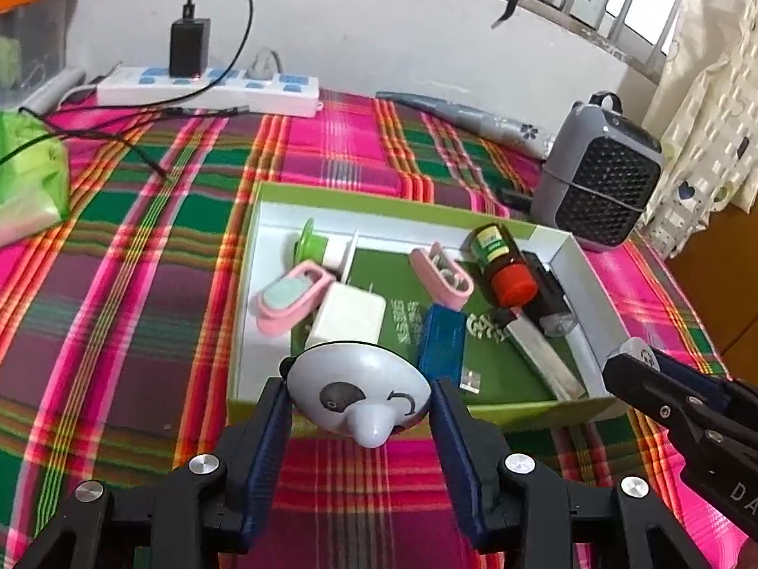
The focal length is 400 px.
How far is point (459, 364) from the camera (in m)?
0.20
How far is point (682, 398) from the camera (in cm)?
11.2
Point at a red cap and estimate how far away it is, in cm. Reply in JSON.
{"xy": [514, 287], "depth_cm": 23.9}
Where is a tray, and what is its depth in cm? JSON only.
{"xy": [270, 240], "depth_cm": 24.7}
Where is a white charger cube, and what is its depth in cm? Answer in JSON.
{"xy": [349, 313], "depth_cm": 19.7}
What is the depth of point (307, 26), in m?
0.50
